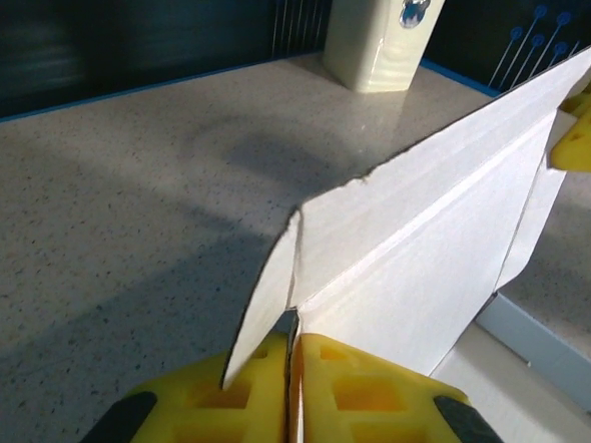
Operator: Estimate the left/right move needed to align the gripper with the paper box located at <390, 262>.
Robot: right: 1.1 in
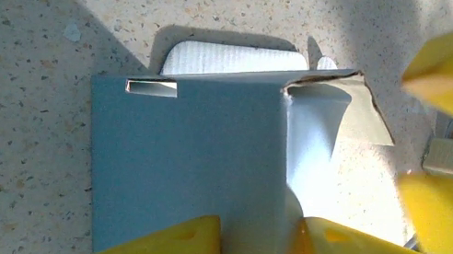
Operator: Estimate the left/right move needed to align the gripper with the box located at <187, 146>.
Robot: left: 0.8 in
